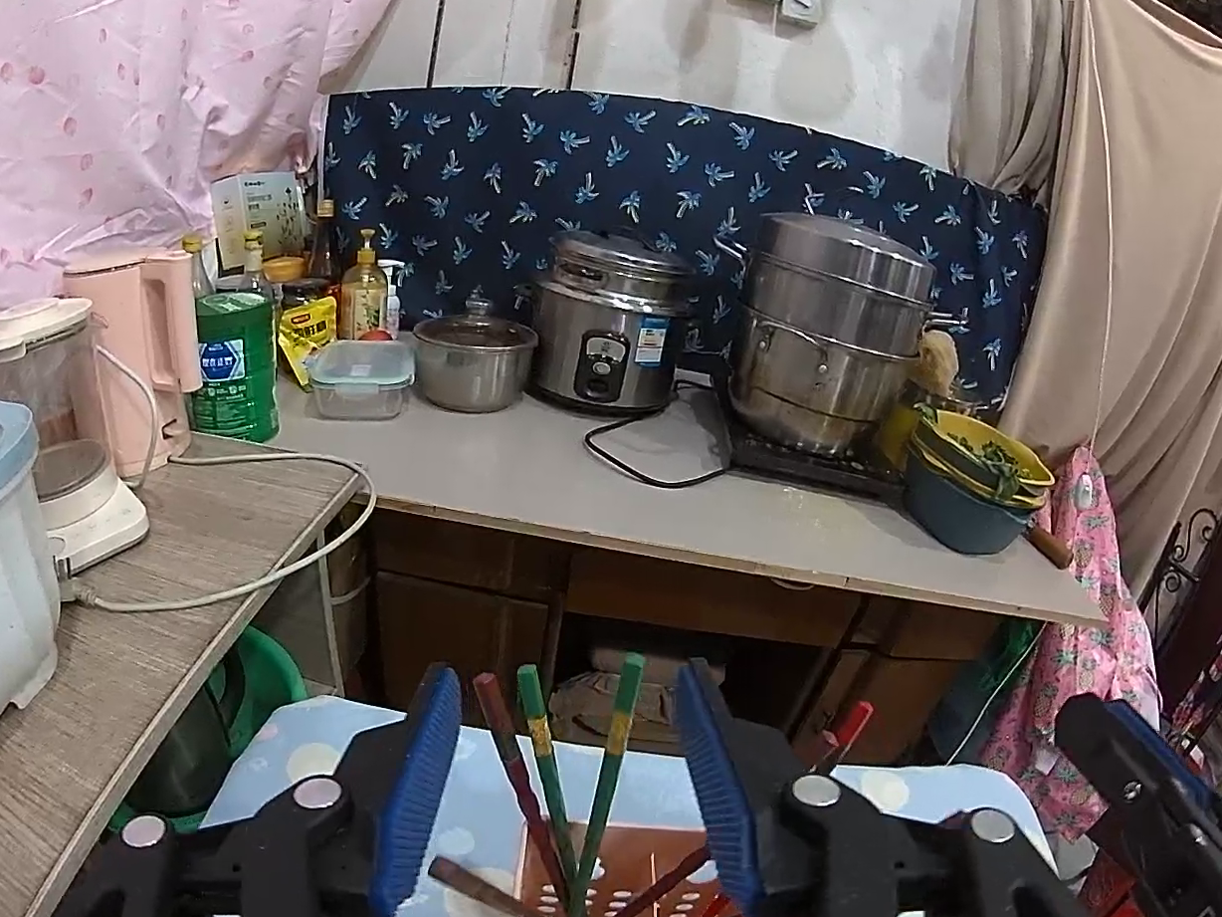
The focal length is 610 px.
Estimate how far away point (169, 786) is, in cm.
50.9
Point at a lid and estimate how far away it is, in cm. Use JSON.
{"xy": [360, 379], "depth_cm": 77.7}
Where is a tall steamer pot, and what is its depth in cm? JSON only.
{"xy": [828, 333], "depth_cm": 73.3}
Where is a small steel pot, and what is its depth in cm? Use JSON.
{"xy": [477, 362], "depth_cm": 85.5}
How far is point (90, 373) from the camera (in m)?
0.448
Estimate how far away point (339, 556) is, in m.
0.812
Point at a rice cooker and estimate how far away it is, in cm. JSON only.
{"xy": [609, 335], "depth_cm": 85.9}
